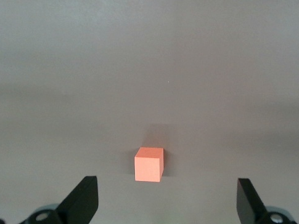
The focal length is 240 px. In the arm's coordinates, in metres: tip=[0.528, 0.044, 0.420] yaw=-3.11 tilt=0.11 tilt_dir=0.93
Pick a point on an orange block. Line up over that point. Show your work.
Orange block: pixel (149, 164)
Going straight down, the gripper lands at: (190, 85)
Offset right in the image ≈ -0.097 m
Offset up in the image ≈ -0.182 m
Image right, in the arm's axes = (cos(yaw), sin(yaw)) = (cos(-3.11), sin(-3.11)) = (-1.000, -0.032)
Image up, in the arm's axes = (-sin(yaw), cos(yaw)) = (0.032, -1.000)
Move = offset right × image right + offset up × image up = -0.097 × (-1.000, -0.032) + (-0.182) × (0.032, -1.000) = (0.091, 0.185) m
Target = tip + move = (0.528, 0.044) + (0.091, 0.185) = (0.619, 0.229) m
Length of the move = √(0.091² + 0.185²) = 0.206 m
Lined up before the move (within 0.02 m)? 0.206 ≥ 0.02, so no
